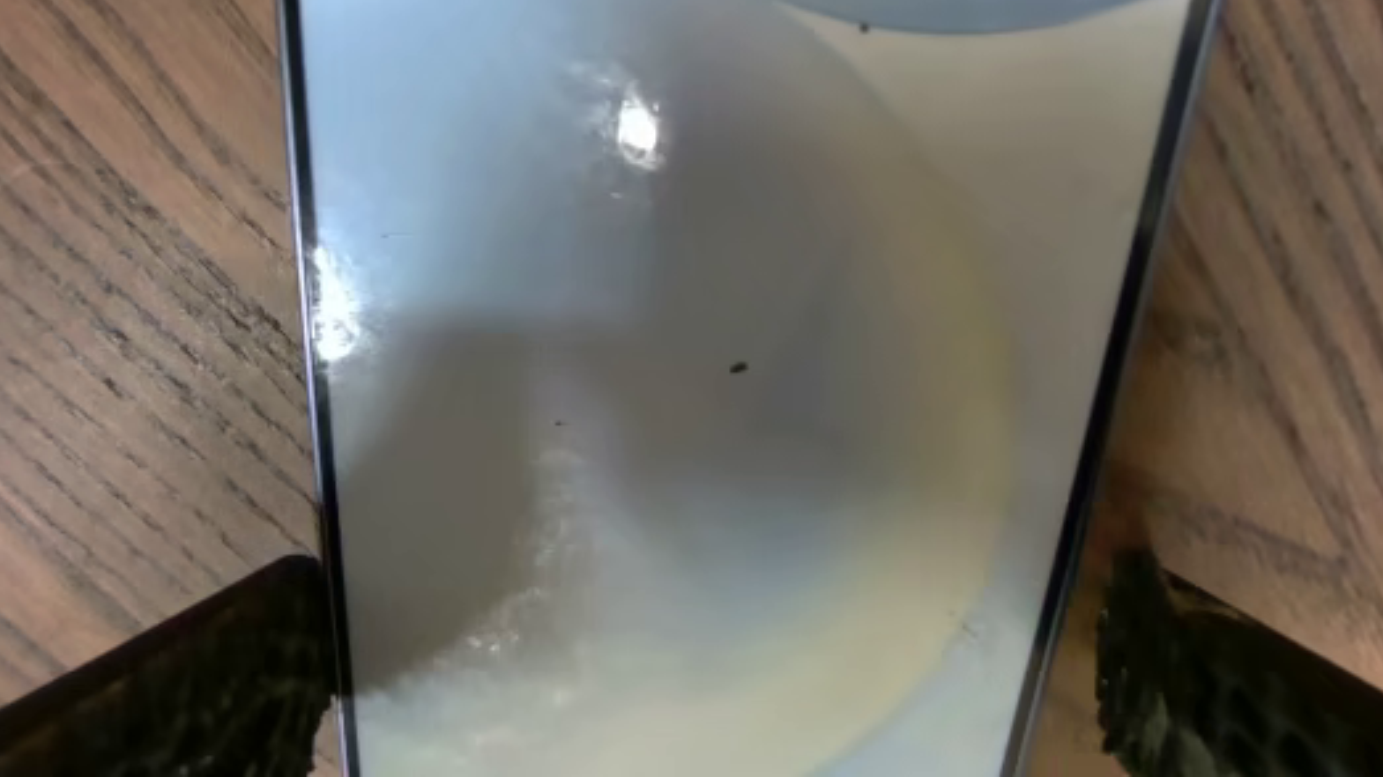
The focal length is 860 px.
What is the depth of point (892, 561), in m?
0.093
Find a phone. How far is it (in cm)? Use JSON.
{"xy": [739, 80], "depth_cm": 7.9}
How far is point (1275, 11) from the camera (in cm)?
7.9
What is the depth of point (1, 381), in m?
0.097
